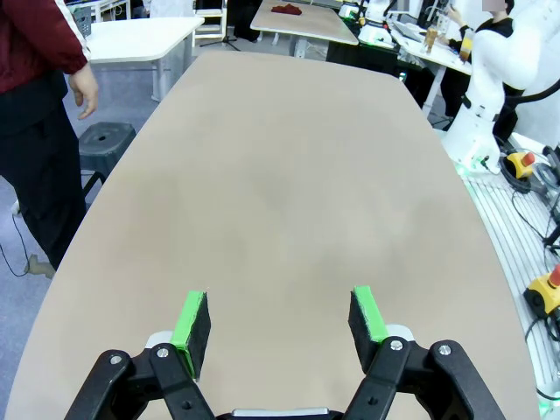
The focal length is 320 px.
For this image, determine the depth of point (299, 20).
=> It's 1750 mm away.
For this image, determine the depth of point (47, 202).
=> It's 674 mm away.
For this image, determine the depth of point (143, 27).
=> It's 1065 mm away.
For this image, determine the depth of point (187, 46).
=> It's 2136 mm away.
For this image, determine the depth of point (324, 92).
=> It's 702 mm away.
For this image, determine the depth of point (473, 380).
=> It's 75 mm away.
